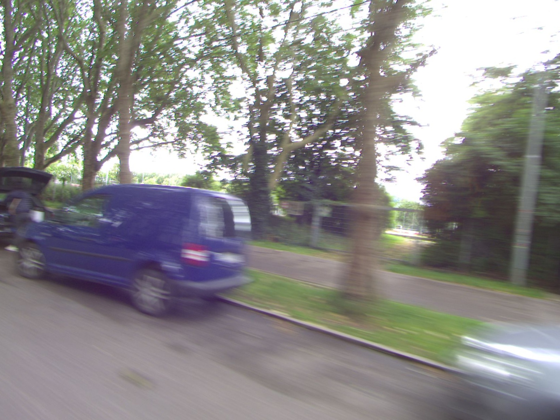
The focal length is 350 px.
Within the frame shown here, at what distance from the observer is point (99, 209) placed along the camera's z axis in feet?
17.6

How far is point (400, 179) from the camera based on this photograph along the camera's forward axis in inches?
823

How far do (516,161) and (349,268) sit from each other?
9.01 meters

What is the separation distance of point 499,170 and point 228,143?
59.6ft

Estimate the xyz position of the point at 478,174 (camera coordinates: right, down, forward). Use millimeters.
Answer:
(7382, -1249, 13027)

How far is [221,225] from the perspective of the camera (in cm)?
594

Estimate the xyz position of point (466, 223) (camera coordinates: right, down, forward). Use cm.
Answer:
(714, 51, 1335)

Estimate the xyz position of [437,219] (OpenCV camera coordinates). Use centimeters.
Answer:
(646, 38, 1428)

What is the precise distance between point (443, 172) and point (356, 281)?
8384 millimetres

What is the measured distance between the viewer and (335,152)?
23.7 meters

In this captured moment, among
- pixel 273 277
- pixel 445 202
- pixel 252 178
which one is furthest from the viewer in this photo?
pixel 252 178

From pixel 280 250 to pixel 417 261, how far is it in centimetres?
530

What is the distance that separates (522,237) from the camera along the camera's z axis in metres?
10.9

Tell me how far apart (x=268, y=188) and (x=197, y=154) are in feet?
48.5

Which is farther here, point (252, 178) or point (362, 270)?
point (252, 178)

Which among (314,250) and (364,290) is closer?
(364,290)

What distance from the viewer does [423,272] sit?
1185cm

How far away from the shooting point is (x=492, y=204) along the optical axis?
14851 mm

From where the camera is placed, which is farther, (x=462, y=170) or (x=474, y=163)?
(x=462, y=170)

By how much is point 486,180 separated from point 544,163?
5.99ft

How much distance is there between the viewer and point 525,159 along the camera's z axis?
38.9 ft

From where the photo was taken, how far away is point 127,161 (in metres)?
10.0

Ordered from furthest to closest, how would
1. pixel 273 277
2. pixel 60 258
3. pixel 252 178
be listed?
1. pixel 252 178
2. pixel 273 277
3. pixel 60 258
